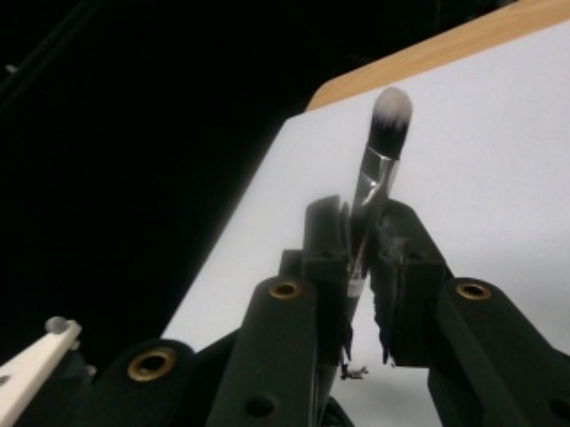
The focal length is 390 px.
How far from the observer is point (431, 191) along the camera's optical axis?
0.301 m

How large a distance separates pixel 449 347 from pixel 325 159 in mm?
399

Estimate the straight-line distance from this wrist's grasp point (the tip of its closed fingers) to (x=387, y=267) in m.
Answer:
0.032

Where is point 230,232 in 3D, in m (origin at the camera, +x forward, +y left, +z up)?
(0.523, 0.071, -0.025)

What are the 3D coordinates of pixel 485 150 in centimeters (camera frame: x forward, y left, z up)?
(28.3, -15.3, 4.8)

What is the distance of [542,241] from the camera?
0.700 ft

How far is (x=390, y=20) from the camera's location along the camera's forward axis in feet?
4.461

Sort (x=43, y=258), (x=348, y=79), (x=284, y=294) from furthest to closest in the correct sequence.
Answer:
1. (x=43, y=258)
2. (x=348, y=79)
3. (x=284, y=294)

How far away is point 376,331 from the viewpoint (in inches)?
10.37

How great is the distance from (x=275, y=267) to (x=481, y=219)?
0.690 ft

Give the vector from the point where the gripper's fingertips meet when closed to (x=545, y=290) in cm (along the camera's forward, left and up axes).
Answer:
(8.6, -12.3, -3.6)

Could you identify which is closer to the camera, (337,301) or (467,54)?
(337,301)

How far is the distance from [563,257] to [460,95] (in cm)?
19.4

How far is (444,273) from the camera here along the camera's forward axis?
7.3 centimetres

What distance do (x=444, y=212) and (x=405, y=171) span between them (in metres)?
0.070

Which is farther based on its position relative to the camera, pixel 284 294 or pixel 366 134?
pixel 366 134

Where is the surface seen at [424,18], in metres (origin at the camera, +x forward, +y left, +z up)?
(1.347, -0.504, 0.703)

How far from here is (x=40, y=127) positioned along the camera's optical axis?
681 millimetres

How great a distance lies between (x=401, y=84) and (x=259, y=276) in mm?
266

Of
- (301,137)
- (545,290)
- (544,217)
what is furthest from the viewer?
(301,137)

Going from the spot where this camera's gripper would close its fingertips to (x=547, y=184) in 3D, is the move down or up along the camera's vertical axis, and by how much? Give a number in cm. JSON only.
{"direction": "up", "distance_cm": 2.5}

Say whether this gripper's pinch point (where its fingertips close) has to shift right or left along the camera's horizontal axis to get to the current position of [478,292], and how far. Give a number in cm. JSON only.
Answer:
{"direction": "right", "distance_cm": 1.7}

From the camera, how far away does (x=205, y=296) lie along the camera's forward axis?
1.544 feet

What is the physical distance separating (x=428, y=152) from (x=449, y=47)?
0.622 ft

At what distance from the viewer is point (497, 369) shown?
0.164 feet

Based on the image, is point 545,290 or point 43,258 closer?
point 545,290

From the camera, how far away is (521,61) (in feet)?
1.011
